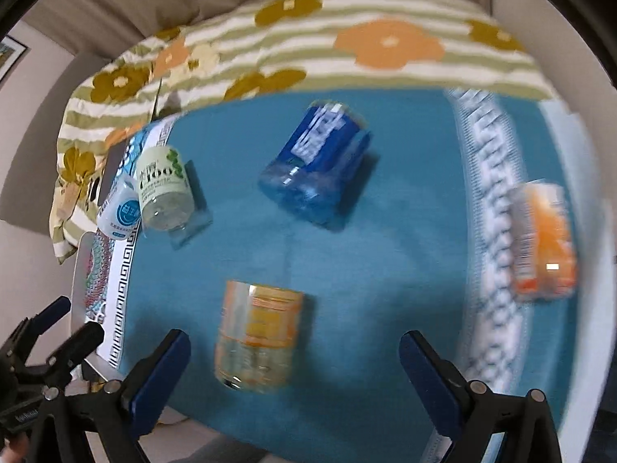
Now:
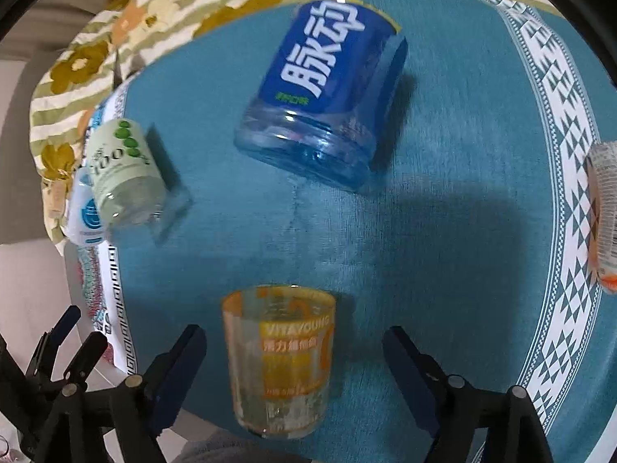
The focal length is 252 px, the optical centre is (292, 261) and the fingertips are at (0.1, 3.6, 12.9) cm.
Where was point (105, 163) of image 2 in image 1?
[156, 174]
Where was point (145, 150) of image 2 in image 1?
[185, 175]
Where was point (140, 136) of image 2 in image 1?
[182, 164]
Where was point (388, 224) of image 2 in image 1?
[346, 252]
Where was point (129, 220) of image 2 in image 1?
[162, 224]
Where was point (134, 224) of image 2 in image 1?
[164, 228]
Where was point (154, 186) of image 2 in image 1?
[187, 203]
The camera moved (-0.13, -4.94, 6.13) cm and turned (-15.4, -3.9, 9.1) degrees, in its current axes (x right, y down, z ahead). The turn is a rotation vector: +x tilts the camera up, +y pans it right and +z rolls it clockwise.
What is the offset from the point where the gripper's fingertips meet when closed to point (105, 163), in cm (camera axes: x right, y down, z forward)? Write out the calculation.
In image 1: (156, 174)
Lens distortion: too large to triangulate
Depth ≈ 14.2 cm
Right of the camera ≈ -14.4 cm
Down from the camera ≈ -7.5 cm
Offset = (right, down, depth) − fingertips = (-14.4, -7.5, 14.2) − (0.1, 3.6, 12.9) = (-14.5, -11.1, 1.3) cm
Between the fingers? no
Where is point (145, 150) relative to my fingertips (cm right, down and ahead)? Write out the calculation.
In image 1: (185, 175)
Lens distortion: too large to triangulate
Depth ≈ 16.8 cm
Right of the camera ≈ -12.2 cm
Down from the camera ≈ -9.2 cm
Offset = (right, down, depth) − fingertips = (-12.2, -9.2, 16.8) − (0.1, 3.6, 12.9) = (-12.3, -12.8, 3.9) cm
Between the fingers? no
